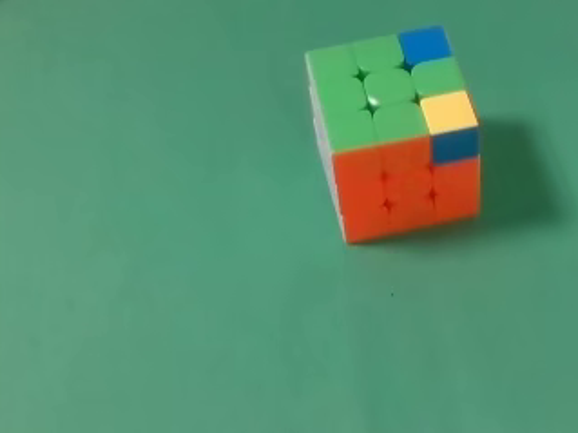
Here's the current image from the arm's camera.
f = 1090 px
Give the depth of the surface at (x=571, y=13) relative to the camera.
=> approx. 506 millimeters
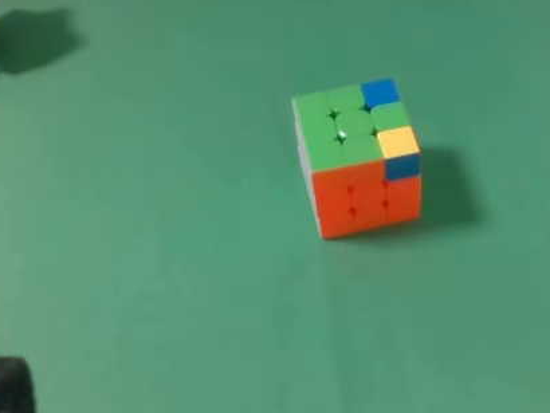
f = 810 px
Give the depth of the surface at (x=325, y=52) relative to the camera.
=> approx. 538 millimeters
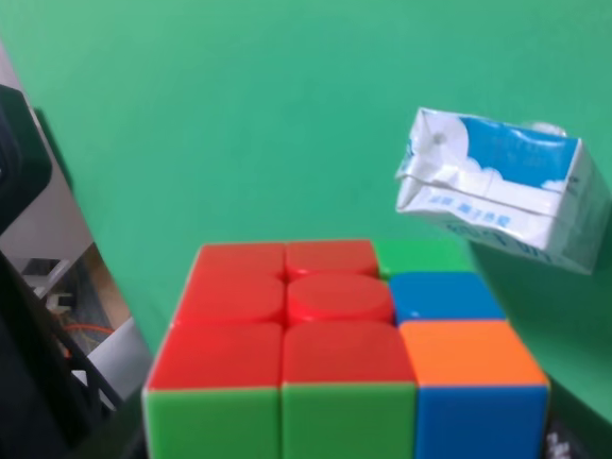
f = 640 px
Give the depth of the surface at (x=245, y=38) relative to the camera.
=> approx. 421 millimeters
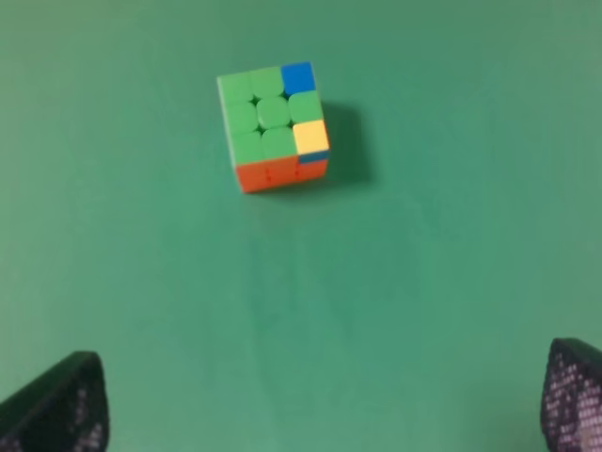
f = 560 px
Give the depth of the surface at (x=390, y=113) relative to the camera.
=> approx. 389 millimeters
